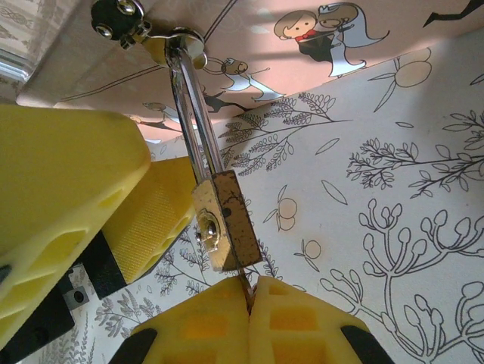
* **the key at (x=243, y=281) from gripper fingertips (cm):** 1.2
